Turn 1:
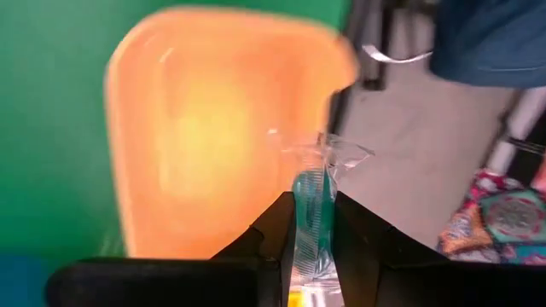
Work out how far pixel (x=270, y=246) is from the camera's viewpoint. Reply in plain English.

0.063 m from the camera.

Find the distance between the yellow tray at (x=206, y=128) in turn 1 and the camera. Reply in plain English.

0.174 m, roughly.

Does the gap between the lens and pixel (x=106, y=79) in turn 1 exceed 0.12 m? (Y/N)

Y

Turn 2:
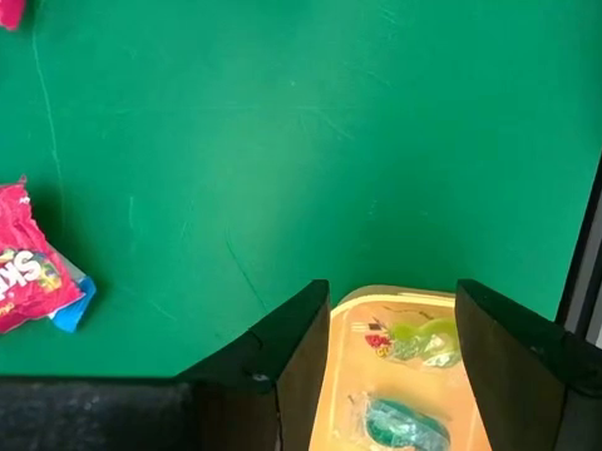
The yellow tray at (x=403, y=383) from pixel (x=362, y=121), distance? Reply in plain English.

Just about 0.139 m.

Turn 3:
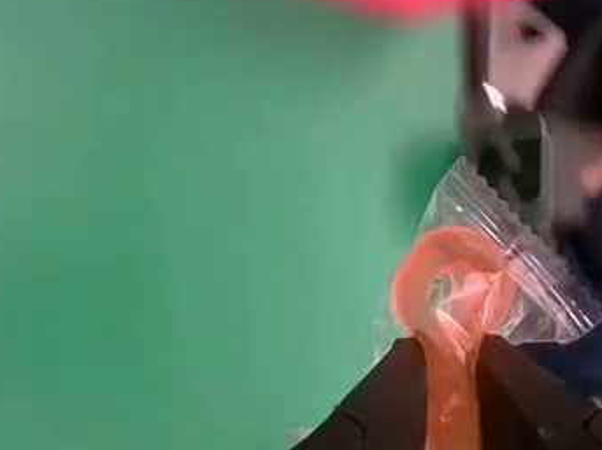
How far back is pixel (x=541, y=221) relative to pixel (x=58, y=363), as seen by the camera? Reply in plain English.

Roughly 0.043 m farther from the camera.

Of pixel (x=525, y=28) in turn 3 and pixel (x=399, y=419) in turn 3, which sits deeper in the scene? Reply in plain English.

Pixel (x=525, y=28) in turn 3, I'd say.

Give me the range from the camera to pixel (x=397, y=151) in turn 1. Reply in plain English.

That's 1.333 m.

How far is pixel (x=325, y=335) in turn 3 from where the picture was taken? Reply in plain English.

Its depth is about 0.238 m.

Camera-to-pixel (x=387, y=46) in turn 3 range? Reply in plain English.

Estimated at 0.263 m.

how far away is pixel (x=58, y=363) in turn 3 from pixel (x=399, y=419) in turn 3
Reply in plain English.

It's about 0.154 m.

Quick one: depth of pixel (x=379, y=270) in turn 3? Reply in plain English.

The camera is 0.253 m from pixel (x=379, y=270) in turn 3.

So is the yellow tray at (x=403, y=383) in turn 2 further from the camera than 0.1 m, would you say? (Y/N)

Y

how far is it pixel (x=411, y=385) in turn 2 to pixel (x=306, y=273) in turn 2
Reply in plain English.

It's about 0.081 m.

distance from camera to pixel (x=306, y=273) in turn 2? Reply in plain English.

0.216 m or so.

